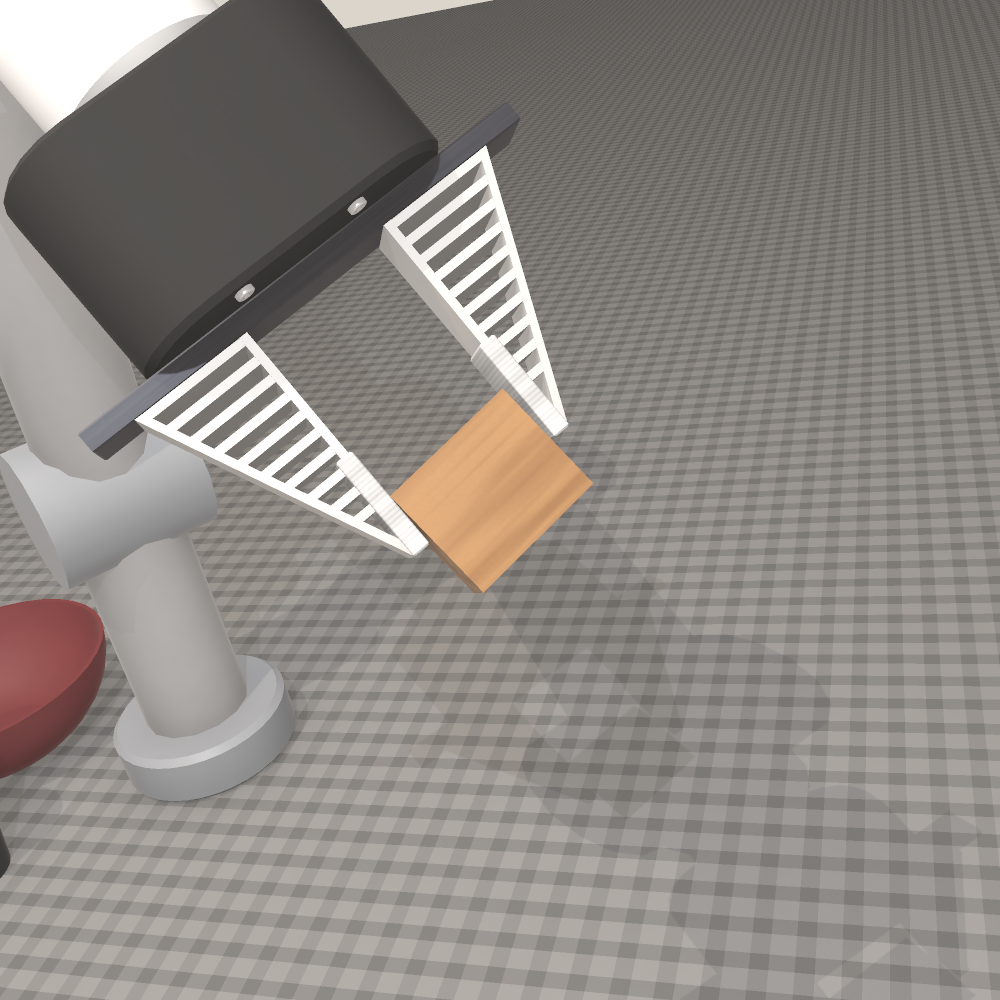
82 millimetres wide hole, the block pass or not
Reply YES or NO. YES
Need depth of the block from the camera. 293 millimetres
